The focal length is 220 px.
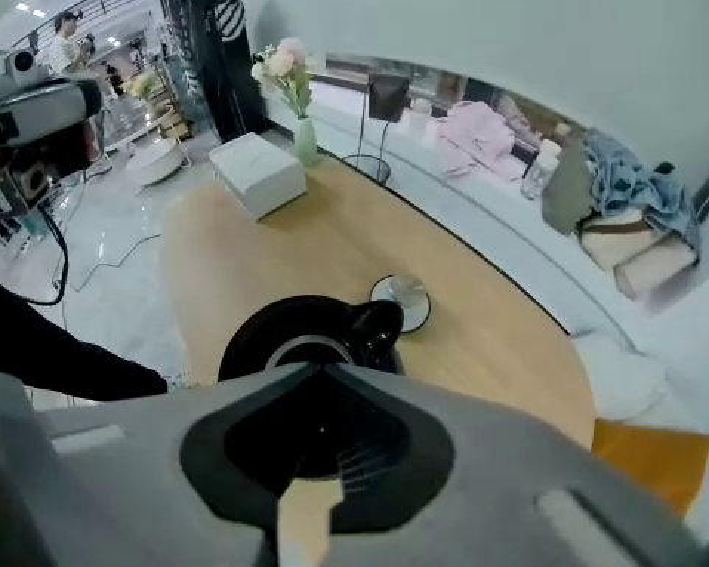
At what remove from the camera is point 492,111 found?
0.63 meters

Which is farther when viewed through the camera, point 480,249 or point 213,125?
point 213,125

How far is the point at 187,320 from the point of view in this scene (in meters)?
0.31

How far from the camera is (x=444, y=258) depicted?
398 mm

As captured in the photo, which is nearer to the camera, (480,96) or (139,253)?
(480,96)

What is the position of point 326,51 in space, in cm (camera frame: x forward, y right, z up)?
(85.7, -12.3, 131.0)

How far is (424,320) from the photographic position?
31.7 cm

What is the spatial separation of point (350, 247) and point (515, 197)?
61.5cm

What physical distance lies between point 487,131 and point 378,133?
1.465 ft

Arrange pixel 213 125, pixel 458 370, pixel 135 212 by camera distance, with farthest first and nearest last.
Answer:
pixel 213 125, pixel 135 212, pixel 458 370

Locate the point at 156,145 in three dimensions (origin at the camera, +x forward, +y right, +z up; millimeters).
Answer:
(1121, -1532, 1038)

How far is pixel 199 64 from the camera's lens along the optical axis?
0.77 m

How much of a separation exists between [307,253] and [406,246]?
0.18m

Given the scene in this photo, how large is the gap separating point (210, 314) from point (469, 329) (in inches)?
16.37

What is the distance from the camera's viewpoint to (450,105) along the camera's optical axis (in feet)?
2.51

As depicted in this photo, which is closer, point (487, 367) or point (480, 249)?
point (487, 367)

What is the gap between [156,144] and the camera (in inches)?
44.54

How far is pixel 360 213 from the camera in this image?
0.44 meters

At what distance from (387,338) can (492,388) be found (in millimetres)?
275

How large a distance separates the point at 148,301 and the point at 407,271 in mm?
1077

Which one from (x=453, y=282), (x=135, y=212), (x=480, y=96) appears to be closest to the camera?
(x=453, y=282)

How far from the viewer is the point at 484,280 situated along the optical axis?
37.8 cm

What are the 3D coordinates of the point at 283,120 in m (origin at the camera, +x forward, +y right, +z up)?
(1.373, -0.526, 1.245)
